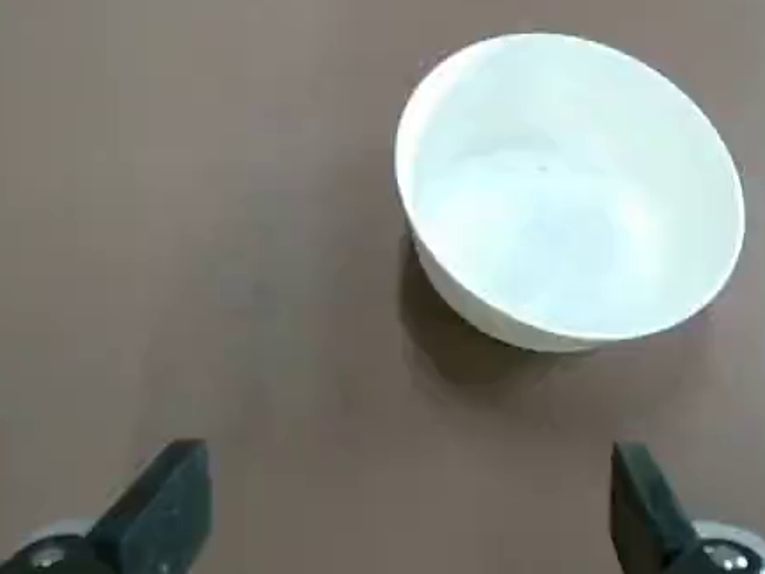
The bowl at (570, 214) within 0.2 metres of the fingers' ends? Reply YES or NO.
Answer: YES
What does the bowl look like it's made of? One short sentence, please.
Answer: It looks like smooth plastic or ceramic, though it's hard to tell which.
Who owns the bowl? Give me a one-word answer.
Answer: Unknown
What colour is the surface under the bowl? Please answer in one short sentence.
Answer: The surface is a greyish brown.
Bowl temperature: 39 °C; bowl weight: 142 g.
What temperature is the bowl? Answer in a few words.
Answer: 39 °C
